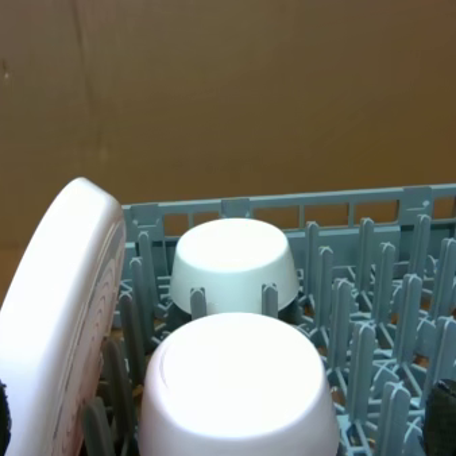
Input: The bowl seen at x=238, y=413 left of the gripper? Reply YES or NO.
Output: NO
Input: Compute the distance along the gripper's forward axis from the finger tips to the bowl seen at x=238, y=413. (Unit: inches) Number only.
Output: 3
